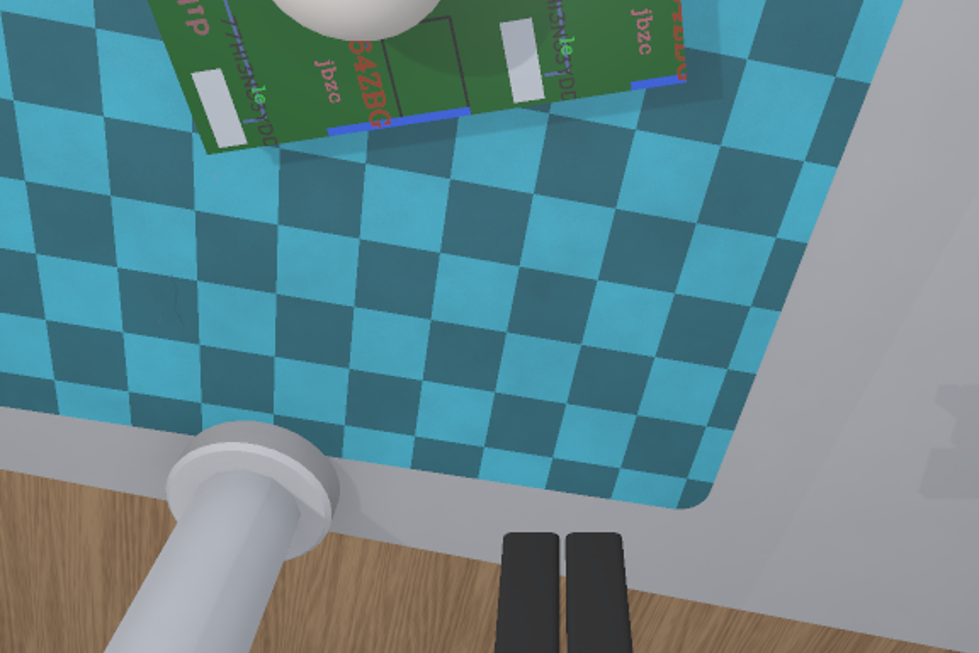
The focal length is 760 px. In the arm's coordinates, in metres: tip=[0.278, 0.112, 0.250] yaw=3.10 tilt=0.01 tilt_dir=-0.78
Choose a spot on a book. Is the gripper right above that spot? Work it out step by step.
Book: at (495, 39)
Where the gripper would land: (561, 96)
Gap right in the image ≈ -0.025 m
Gap up in the image ≈ 0.029 m
Image right, in the arm's axes = (cos(yaw), sin(yaw)) = (cos(3.10), sin(3.10)) = (-0.999, 0.042)
Image up, in the arm's axes = (-sin(yaw), cos(yaw)) = (-0.042, -0.999)
Move = gap right × image right + gap up × image up = -0.025 × (-0.999, 0.042) + 0.029 × (-0.042, -0.999) = (0.024, -0.030) m
New position = tip + move = (0.278, 0.112) + (0.024, -0.030) = (0.302, 0.082) m
Length of the move = √(0.024² + (-0.030)²) = 0.038 m
Lined up (within 0.02 m)? 0.038 ≥ 0.02, so no
